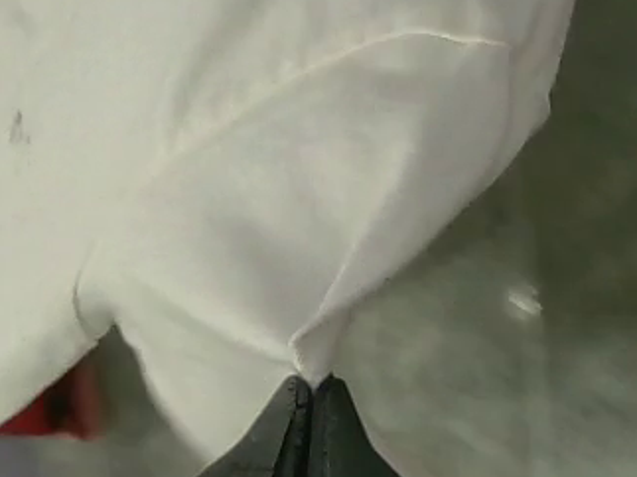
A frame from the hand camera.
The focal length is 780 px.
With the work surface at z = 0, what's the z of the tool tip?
18.3 cm
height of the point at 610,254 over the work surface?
0.0 cm
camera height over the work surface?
27.2 cm
